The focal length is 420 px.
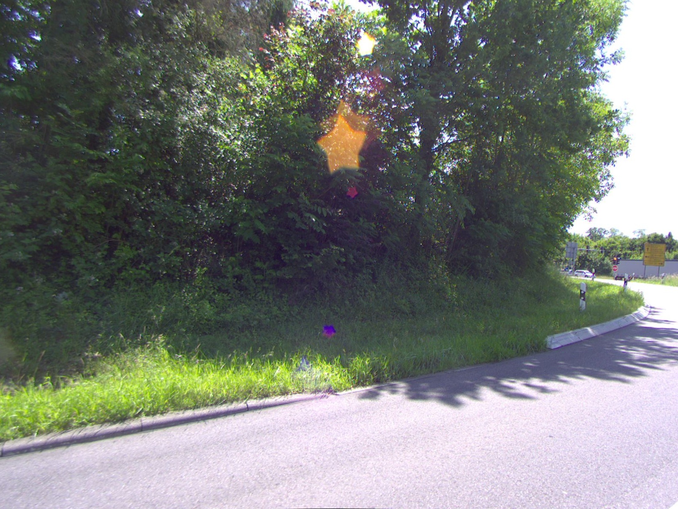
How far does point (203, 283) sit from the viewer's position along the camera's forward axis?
8221 millimetres

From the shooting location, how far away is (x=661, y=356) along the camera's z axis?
6.66 meters

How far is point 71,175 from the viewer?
7.27m

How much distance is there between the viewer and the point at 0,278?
6.70 meters

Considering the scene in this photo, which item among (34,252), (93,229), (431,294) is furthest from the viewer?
(431,294)

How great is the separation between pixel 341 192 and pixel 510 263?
32.8ft

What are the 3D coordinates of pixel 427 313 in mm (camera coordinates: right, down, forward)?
(2167, 1386, 10147)

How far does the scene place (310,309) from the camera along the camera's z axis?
8555 millimetres

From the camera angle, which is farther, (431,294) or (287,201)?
(431,294)

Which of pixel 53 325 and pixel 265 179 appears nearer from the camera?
pixel 53 325

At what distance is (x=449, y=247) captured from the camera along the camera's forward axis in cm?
1350

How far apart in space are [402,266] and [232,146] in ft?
20.0

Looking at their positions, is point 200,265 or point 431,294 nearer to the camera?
point 200,265

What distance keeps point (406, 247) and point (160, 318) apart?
24.0ft

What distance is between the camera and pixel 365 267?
11017mm

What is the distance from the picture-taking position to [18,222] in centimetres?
659

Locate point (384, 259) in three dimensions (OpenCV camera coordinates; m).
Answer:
(1.26, 0.13, 11.57)

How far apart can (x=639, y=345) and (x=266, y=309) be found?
7024mm

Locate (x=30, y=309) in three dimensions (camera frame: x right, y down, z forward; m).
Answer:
(-4.65, 0.80, 6.30)

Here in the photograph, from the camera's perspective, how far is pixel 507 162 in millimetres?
13224

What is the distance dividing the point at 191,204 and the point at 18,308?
3.33m

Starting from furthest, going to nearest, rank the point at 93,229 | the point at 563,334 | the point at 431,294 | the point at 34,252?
the point at 431,294, the point at 563,334, the point at 93,229, the point at 34,252

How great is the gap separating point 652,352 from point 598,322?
3.16 meters
